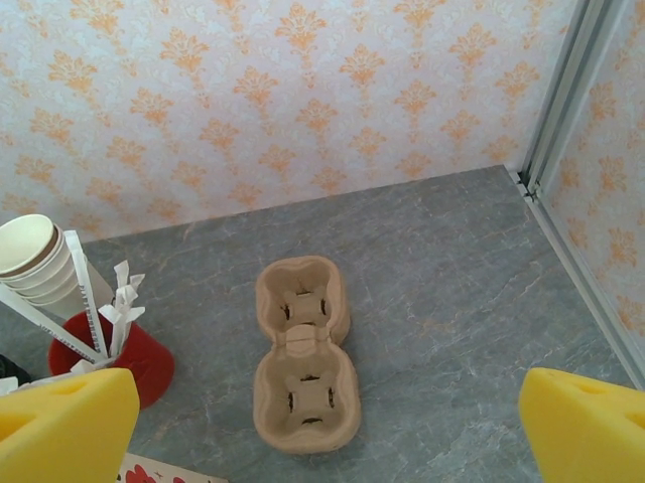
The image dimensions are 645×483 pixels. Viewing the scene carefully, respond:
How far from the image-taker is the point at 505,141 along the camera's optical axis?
2.075ft

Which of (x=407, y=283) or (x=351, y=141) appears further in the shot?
(x=351, y=141)

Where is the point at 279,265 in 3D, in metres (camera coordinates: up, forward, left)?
(-0.034, 0.492, 0.058)

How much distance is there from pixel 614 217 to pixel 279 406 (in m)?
0.485

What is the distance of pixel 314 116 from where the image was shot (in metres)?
0.563

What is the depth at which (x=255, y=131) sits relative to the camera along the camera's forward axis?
1.875 feet

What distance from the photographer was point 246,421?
1.563ft

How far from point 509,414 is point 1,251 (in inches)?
24.24

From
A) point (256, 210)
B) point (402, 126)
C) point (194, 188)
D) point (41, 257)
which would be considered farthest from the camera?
point (256, 210)

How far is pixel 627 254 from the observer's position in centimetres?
50.1

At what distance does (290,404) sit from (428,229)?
1.083 feet

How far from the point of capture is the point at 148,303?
602 mm

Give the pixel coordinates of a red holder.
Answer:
(111, 362)

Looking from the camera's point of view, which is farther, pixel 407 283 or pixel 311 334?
pixel 407 283

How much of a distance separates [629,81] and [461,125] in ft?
0.680

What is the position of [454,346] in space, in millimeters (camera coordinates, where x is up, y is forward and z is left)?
(-137, 495, -161)

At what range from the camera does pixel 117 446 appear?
8.7 cm

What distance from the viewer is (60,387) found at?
0.080 meters
